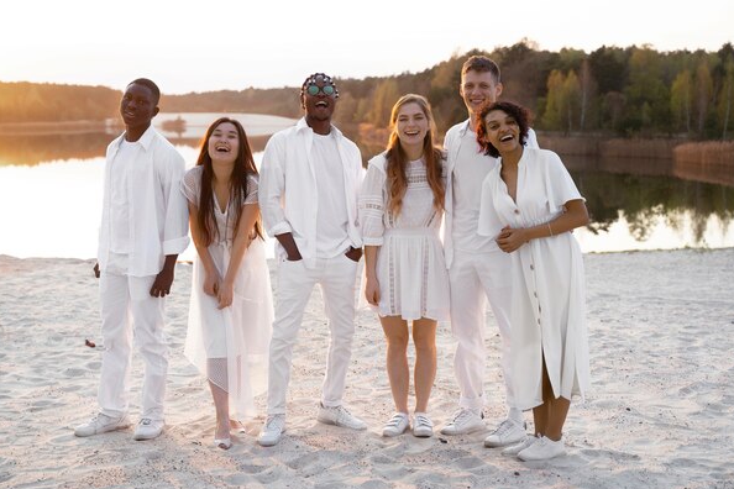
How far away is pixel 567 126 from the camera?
188ft

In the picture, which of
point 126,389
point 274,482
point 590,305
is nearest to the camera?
point 274,482

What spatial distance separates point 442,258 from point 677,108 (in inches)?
2109

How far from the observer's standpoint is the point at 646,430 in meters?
5.28

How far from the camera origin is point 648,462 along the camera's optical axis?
4665mm

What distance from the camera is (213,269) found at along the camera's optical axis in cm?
491

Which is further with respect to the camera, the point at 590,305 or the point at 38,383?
the point at 590,305

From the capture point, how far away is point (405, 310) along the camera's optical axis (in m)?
4.92

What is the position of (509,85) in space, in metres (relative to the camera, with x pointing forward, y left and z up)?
(64.44, -11.50, 12.79)

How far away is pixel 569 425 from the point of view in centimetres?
540

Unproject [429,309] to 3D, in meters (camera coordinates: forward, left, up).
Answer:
(4.93, -0.39, -0.40)

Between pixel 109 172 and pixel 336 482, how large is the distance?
7.76 feet

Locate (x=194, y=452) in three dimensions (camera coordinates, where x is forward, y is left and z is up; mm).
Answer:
(4813, 1042, -1258)

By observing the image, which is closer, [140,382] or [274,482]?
[274,482]

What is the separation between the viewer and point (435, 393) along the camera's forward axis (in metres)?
6.18

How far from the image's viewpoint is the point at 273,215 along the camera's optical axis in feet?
16.2

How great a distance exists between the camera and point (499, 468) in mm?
4551

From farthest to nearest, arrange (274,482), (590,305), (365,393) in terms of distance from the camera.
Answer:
(590,305)
(365,393)
(274,482)

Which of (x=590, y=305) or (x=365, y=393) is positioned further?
(x=590, y=305)

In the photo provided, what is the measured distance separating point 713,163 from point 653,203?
15.5m

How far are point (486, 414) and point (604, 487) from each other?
4.77ft

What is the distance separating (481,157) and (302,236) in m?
1.21

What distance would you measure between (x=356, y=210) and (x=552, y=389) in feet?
5.37
